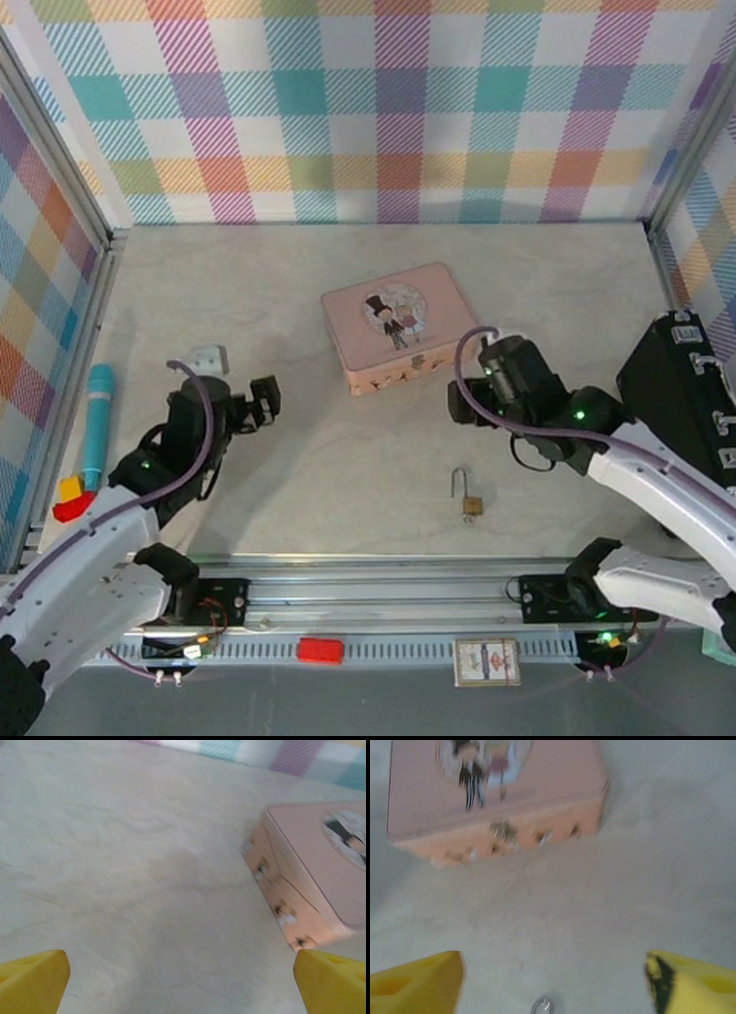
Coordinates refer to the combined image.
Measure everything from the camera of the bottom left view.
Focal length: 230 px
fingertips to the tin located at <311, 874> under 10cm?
no

